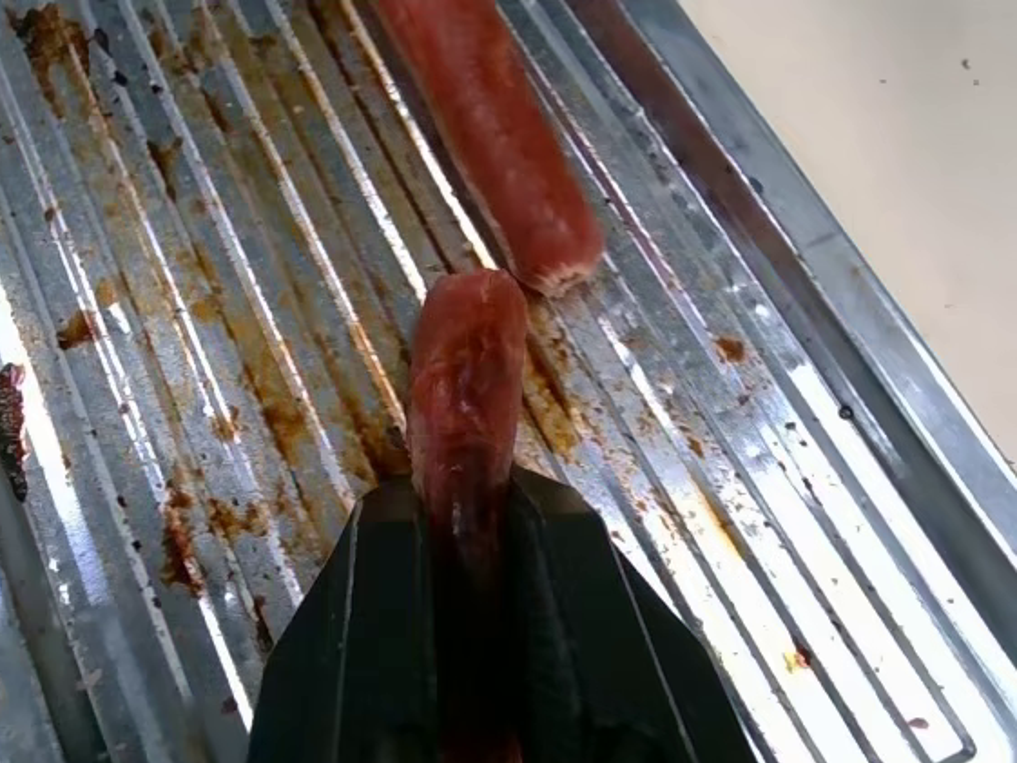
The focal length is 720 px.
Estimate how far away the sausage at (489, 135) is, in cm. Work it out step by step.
Physical span ≈ 1.7 cm
Endpoints: (452, 155), (539, 110)
Span in pixels = √((539 - 452)² + (155 - 110)²) = 98 px
Distance from the camera = focal length · physical span / span in pixels = 720 · 1.7 / 98 = 12.5 cm
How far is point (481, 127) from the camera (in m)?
0.122
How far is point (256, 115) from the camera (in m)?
0.136
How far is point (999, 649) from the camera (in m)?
0.113
